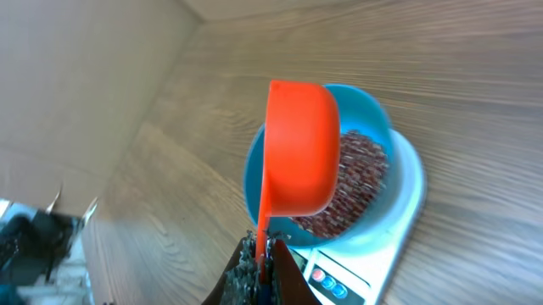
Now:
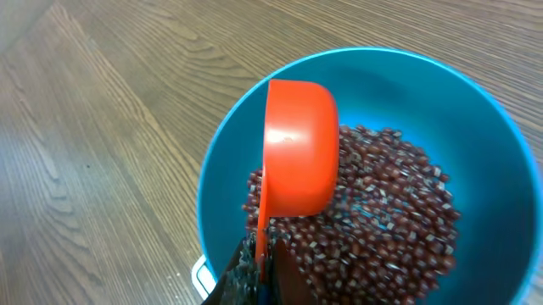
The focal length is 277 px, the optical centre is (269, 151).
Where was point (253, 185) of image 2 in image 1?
hidden
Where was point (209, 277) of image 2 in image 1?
hidden
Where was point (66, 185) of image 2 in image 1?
[172, 236]
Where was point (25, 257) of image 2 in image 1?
[157, 290]
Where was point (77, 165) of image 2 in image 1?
[177, 220]
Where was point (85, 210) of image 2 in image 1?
[187, 247]
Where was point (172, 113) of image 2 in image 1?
[229, 167]
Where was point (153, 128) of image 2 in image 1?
[219, 180]
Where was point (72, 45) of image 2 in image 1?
[159, 145]
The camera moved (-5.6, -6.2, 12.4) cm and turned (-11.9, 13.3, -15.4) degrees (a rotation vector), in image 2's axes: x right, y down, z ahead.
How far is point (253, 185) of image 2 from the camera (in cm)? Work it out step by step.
Match in image 1: hidden, so can't triangulate
Depth by eye: about 20.3 cm
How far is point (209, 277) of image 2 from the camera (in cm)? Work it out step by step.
Match in image 1: hidden, so can't triangulate
Depth by eye: about 23.8 cm
